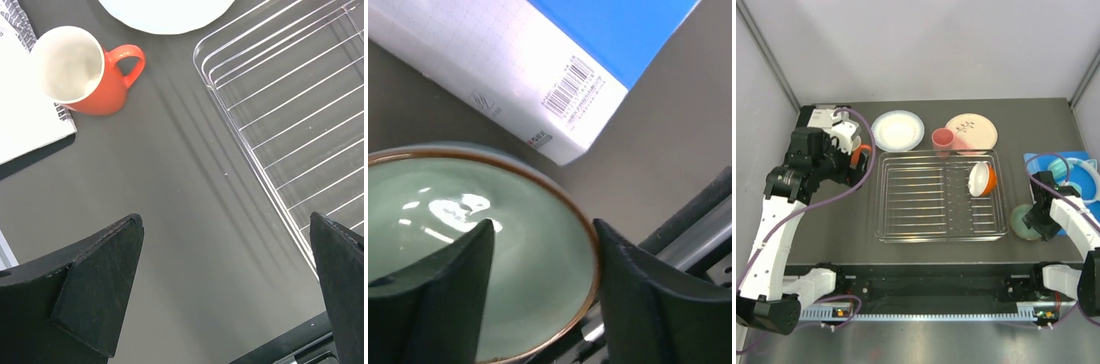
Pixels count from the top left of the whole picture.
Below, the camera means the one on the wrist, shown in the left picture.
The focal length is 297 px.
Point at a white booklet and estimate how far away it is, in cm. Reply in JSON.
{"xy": [7, 106], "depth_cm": 40.7}
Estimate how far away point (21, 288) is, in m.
0.063
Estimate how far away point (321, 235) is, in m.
0.129
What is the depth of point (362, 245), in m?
0.098
